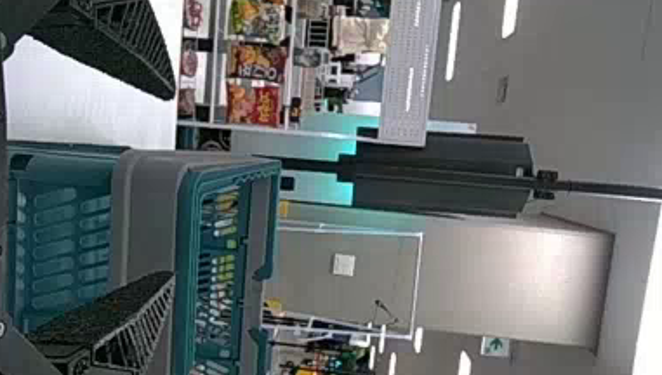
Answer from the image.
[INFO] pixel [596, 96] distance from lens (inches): 100
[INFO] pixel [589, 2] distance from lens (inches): 109
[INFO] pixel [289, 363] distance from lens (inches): 147
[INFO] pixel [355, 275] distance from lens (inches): 91
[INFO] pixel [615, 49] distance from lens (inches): 95
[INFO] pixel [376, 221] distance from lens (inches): 89
